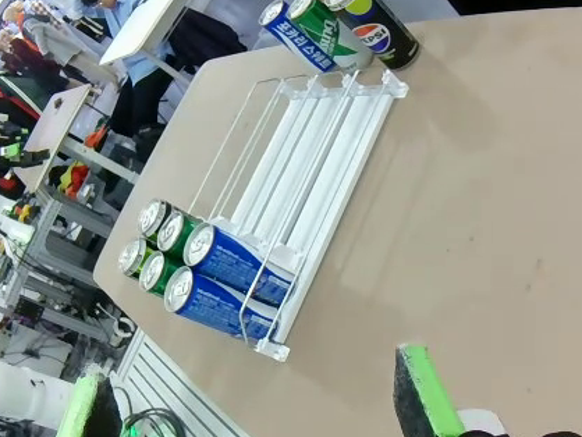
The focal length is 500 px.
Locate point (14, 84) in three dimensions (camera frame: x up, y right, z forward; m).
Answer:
(1.135, -2.300, 3.695)

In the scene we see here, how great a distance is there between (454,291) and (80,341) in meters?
3.298

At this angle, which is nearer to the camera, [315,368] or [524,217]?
[524,217]

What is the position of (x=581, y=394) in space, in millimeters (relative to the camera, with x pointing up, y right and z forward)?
(-135, 225, 330)

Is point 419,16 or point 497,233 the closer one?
point 497,233

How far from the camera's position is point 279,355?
0.570 m

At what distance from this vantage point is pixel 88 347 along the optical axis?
308.4cm

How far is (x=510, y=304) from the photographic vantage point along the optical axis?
0.412 meters

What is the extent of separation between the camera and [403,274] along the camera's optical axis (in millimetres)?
510

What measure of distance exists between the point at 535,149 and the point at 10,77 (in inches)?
169.76

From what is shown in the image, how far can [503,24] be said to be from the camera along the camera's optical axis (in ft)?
1.835

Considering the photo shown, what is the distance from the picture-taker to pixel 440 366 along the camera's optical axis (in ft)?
1.422

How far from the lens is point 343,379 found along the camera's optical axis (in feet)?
1.650

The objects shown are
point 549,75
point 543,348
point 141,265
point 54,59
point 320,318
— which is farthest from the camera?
point 54,59

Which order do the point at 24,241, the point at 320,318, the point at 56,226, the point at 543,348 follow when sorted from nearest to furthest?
the point at 543,348, the point at 320,318, the point at 24,241, the point at 56,226

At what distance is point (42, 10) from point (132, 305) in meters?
4.175

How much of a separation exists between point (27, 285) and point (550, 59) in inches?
117.77

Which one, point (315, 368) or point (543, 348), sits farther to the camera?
point (315, 368)

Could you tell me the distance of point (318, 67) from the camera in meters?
0.779

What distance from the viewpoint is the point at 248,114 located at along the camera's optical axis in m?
0.907

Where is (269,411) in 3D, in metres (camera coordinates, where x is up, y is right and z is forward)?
(-0.222, -0.025, 0.555)

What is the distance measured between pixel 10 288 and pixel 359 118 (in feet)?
7.848

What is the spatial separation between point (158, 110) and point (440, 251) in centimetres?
290.6
